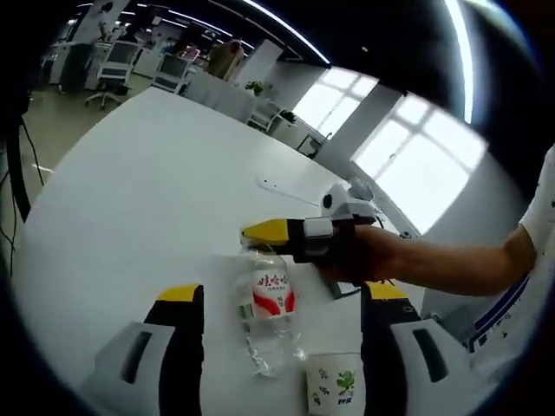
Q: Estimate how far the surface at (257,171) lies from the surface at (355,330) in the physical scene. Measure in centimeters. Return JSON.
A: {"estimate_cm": 47.2}
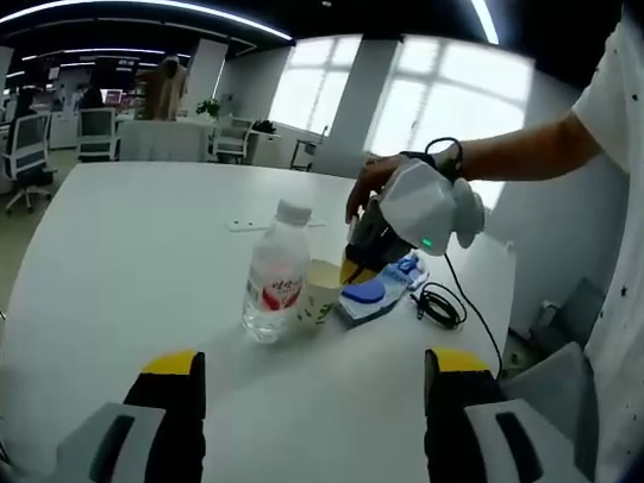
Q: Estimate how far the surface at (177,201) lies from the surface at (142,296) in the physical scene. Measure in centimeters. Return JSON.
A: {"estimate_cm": 35.8}
